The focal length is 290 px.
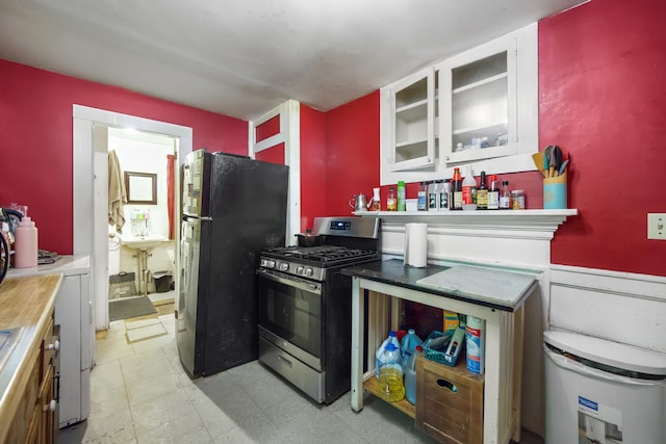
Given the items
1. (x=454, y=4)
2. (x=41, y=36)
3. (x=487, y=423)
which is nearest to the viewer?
(x=487, y=423)

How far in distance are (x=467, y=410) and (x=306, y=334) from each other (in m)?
0.97

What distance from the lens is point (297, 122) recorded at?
267cm

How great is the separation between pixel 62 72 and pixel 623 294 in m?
3.76

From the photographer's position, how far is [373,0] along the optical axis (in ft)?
4.68

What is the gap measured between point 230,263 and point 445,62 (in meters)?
2.08

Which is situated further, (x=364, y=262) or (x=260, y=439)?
(x=364, y=262)

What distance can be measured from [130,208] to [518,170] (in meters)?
4.65

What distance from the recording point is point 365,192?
2506 millimetres

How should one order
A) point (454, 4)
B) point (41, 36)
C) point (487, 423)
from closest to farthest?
point (487, 423) < point (454, 4) < point (41, 36)

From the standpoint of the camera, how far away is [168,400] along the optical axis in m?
1.84

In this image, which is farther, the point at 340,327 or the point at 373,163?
the point at 373,163

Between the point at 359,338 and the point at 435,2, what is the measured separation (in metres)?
1.87

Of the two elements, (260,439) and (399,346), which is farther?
(399,346)

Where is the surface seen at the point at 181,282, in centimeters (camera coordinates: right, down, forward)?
(-125, 50, 235)

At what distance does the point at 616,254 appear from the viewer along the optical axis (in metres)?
1.36

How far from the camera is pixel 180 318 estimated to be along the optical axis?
2.33m

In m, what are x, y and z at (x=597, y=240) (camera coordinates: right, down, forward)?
(1.31, 0.09, 1.42)

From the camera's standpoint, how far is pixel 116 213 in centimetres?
380

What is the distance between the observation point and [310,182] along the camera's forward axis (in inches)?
110

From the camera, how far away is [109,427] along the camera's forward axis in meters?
1.60

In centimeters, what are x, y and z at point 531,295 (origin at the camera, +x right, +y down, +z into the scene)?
(110, 41, 159)

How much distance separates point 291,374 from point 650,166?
2.24 m
